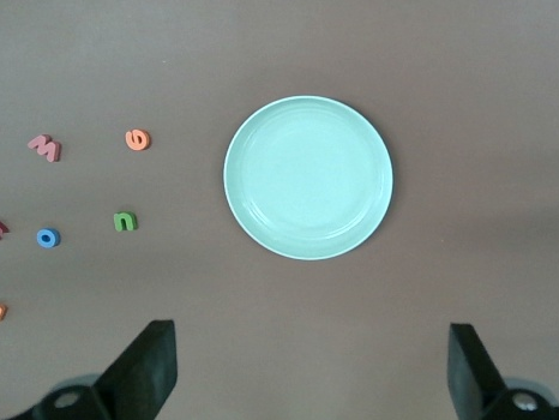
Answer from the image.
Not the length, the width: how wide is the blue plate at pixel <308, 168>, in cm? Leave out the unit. 19.8
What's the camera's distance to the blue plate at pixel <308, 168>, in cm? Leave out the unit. 55.9
